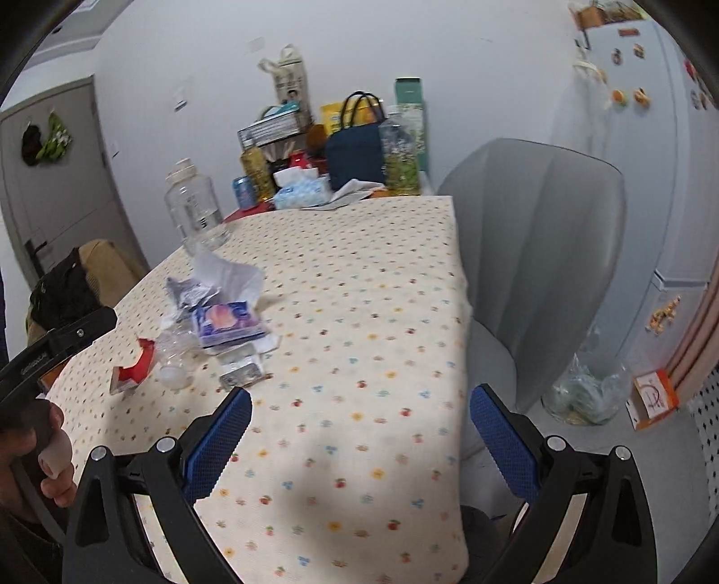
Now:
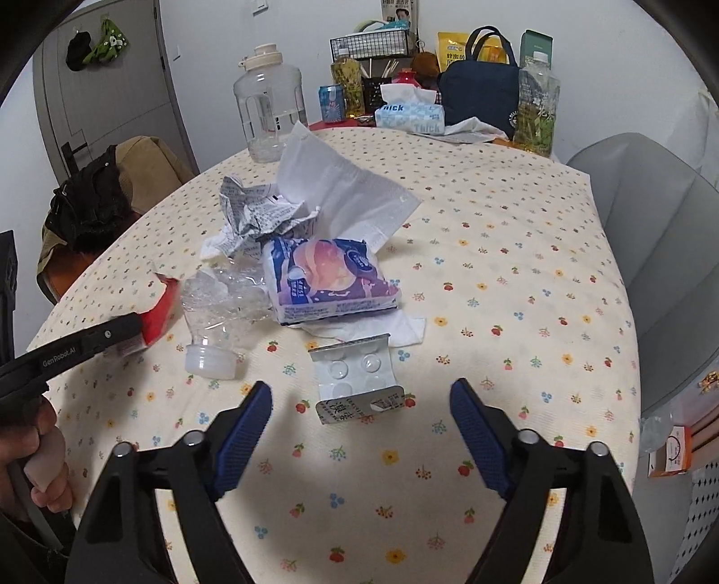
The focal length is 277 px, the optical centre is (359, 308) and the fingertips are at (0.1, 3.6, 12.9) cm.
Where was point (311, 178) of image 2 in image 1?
[212, 271]
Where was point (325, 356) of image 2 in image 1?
[225, 361]
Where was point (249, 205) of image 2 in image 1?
[183, 292]
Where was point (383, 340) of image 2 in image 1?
[250, 347]
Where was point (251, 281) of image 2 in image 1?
[189, 333]
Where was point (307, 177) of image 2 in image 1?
[211, 271]
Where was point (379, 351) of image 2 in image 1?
[252, 354]
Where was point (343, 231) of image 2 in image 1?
[237, 297]
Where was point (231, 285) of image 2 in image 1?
[179, 338]
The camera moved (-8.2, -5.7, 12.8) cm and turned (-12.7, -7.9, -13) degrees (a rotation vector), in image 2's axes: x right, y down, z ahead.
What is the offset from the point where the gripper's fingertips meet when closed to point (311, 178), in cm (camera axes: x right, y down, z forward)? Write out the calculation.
In image 1: (212, 271)
Lens distortion: too large to triangulate
Estimated depth ≈ 16.9 cm
Right of the camera ≈ -3.3 cm
Down from the camera ≈ -8.7 cm
Offset = (right, down, depth) − fingertips = (-3.3, -8.7, 16.9) − (0.1, 3.6, 12.9) = (-3.4, -12.3, 4.0) cm
Between the fingers? no
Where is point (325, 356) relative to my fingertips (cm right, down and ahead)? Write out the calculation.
In image 1: (225, 361)
Lens distortion: significant, but it mostly cancels in the depth
Without the rotation = (225, 361) rotated by (12.7, 7.9, 13) degrees = (269, 273)
Shift in y = 273 − 356 = -83 px
Pixels from centre = 273 − 308 = -35 px
Depth = (focal length × move down − pixels from centre × move ahead) / shift = (277 × (-5.7) − (-35) × 12.8) / (-83) = (-1578.9 − (-448)) / (-83) = -1130.9 / (-83) = 13.6 cm
Right of the camera = (x − centre x) × depth / focal length = (325 − 359) × 13.6 / 277 = -1.7 cm
Down from the camera = (y − centre y) × depth / focal length = (356 − 308) × 13.6 / 277 = 2.4 cm
Offset = (right, down, depth) − fingertips = (-1.7, 2.4, 13.6) − (0.1, 3.6, 12.9) = (-1.8, -1.2, 0.7) cm
Between the fingers? maybe
